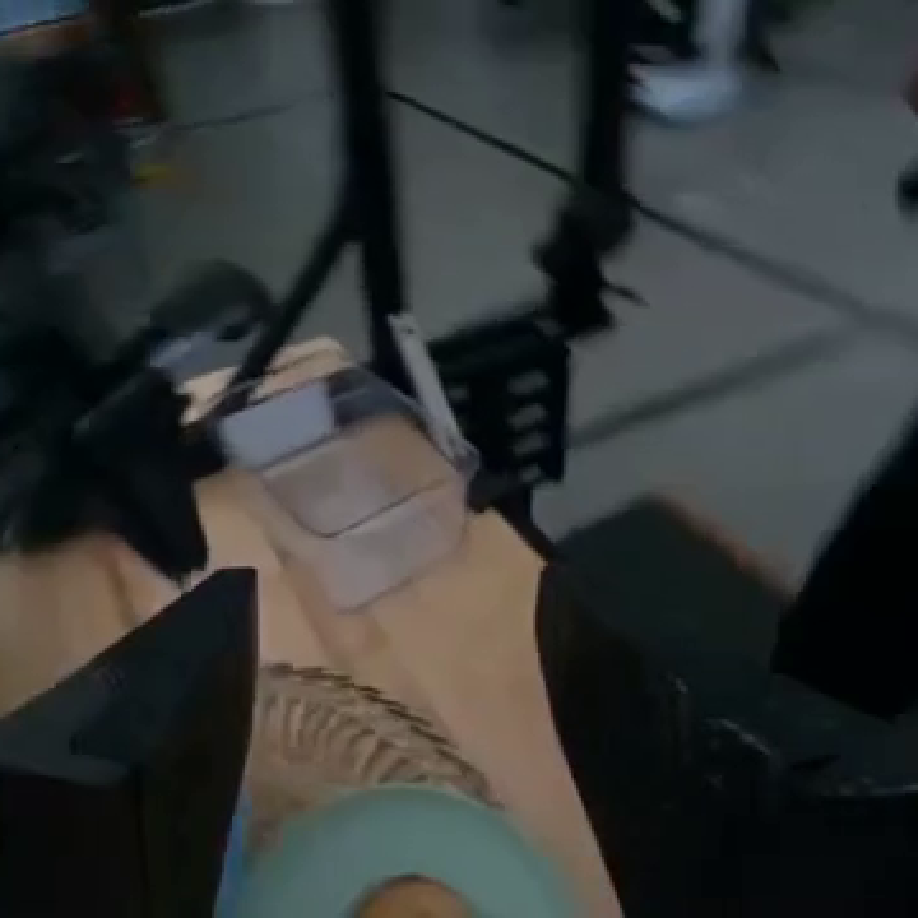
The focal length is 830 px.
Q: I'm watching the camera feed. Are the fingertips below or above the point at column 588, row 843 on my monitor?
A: above
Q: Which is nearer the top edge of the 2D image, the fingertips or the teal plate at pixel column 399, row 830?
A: the fingertips
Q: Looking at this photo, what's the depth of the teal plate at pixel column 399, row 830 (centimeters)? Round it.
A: 50 centimetres
